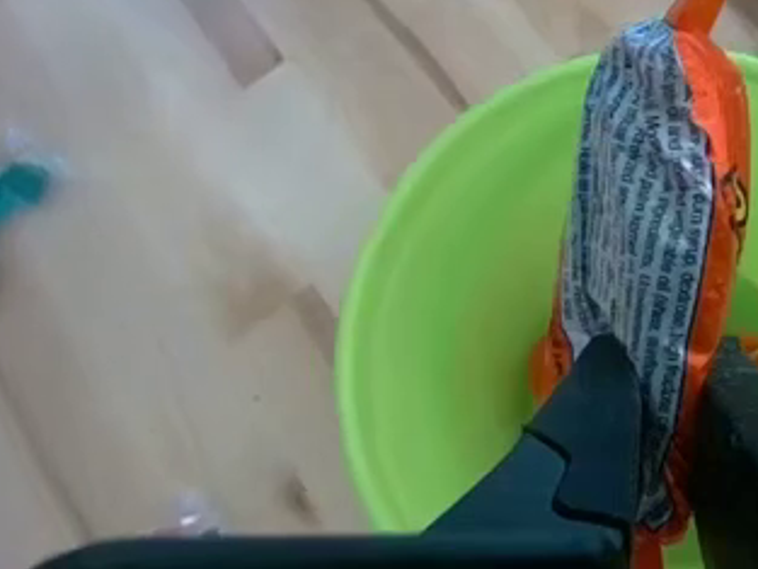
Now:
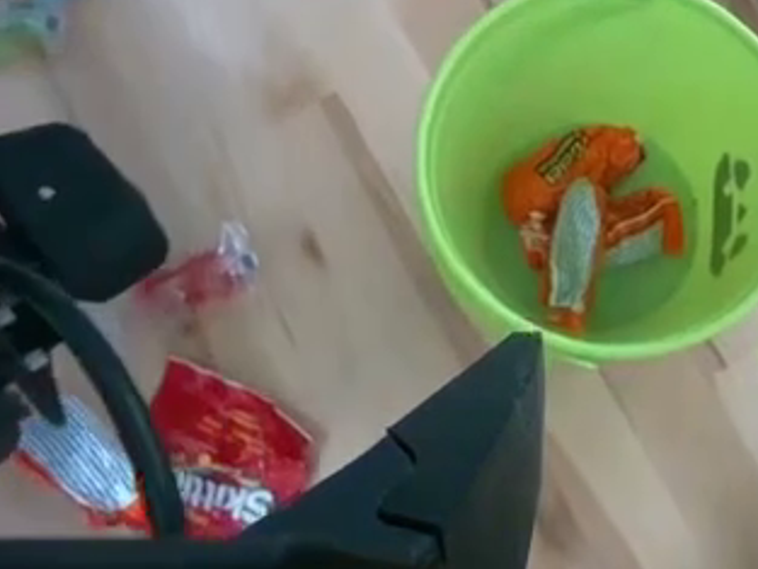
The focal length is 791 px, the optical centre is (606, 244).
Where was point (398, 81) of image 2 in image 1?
hidden
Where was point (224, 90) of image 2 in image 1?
[174, 310]
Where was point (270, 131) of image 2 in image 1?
[232, 352]
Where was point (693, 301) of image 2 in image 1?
out of view
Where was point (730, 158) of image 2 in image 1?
out of view
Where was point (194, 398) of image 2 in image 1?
out of view
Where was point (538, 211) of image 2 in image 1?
hidden
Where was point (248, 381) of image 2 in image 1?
out of view
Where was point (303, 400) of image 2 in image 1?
out of view
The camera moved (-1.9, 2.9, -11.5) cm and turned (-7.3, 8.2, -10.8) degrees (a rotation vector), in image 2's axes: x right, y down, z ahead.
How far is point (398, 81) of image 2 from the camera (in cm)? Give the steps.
Same point in image 1: hidden, so can't triangulate
Depth by eye: about 40.7 cm
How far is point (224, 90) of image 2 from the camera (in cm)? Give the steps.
Same point in image 1: (174, 310)
Lens distortion: small
With the camera's turn undone = (174, 310) rotated by (7.3, -8.2, 10.8) degrees = (16, 109)
Parallax in x = 16 - 224 = -208 px
Pixels from centre = 16 - 606 = -590 px
Depth = (focal length * move right - pixels from centre * move ahead) / parallax = (791 * (-1.9) - (-590) * (-11.5)) / (-208) = (-1502.9 - 6785) / (-208) = -8287.9 / (-208) = 39.8 cm
